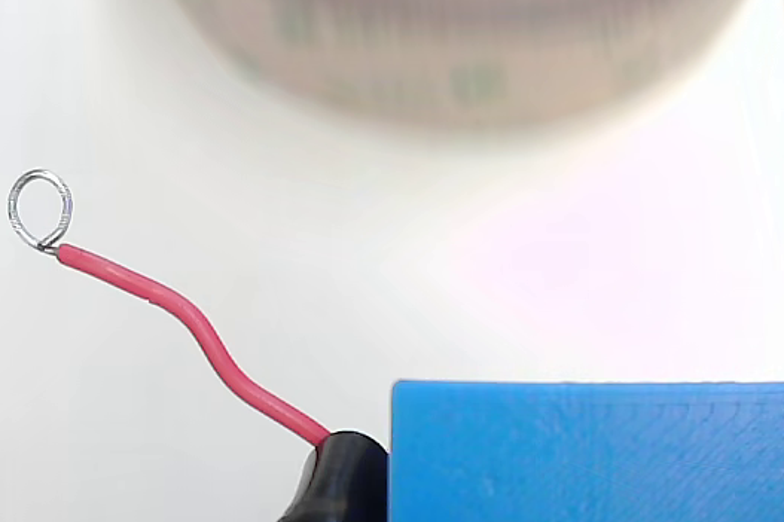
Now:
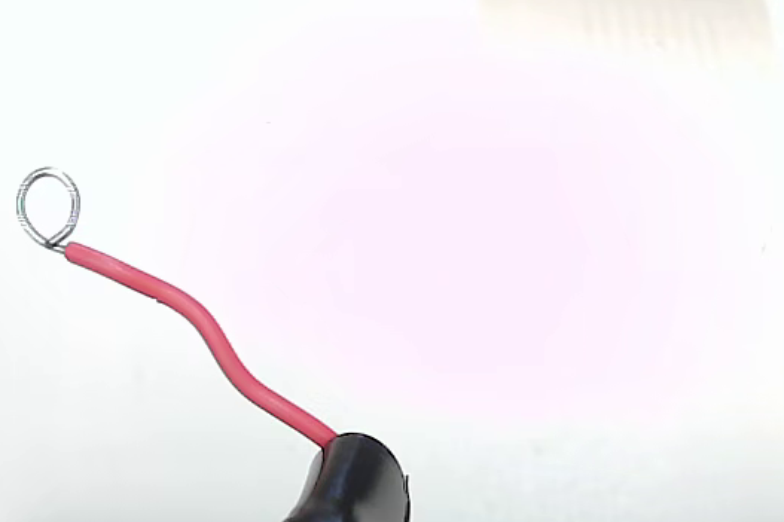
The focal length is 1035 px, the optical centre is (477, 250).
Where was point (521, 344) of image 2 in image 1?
out of view
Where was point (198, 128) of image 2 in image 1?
out of view
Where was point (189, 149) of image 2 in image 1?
out of view
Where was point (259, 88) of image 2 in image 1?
out of view
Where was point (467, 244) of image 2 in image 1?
out of view
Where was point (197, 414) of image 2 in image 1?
out of view
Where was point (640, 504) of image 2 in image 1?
out of view
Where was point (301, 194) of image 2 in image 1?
out of view
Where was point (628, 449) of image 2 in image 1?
out of view
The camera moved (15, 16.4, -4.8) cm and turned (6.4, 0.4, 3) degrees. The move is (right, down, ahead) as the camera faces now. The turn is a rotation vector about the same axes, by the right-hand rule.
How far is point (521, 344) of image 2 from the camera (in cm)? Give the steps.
Match in image 1: out of view, so can't triangulate
Depth by eye ≈ 24.9 cm
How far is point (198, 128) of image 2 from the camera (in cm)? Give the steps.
Match in image 1: out of view, so can't triangulate
Depth by eye ≈ 26.7 cm
